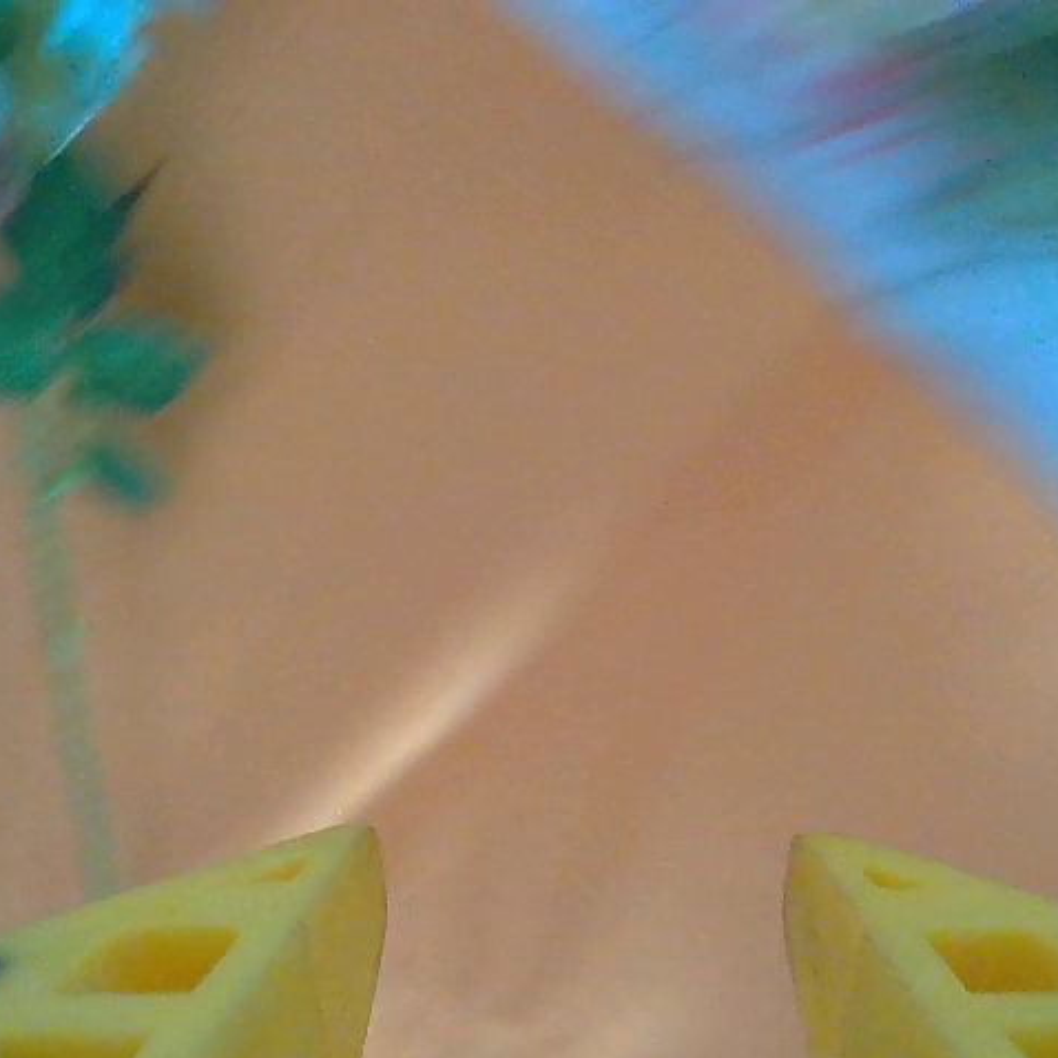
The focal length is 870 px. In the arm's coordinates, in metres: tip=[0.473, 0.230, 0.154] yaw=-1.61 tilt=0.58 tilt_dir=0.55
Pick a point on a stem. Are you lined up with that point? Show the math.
Stem: at (52, 558)
Where the gripper would land: (771, 703)
Gap right in the image: about -0.253 m
Gap up in the image: about 0.036 m
Image right, in the arm's axes = (cos(yaw), sin(yaw)) = (cos(-1.61), sin(-1.61)) = (-0.039, -0.999)
Image up, in the arm's axes = (-sin(yaw), cos(yaw)) = (0.999, -0.039)
Move = gap right * image right + gap up * image up = -0.253 * (-0.039, -0.999) + 0.036 * (0.999, -0.039) = (0.046, 0.251) m
Target = tip + move = (0.473, 0.230) + (0.046, 0.251) = (0.519, 0.481) m
Distance to move = sqrt(0.046^2 + 0.251^2) = 0.255 m
Lined up (within 0.02 m)? 0.255 >= 0.02, so no
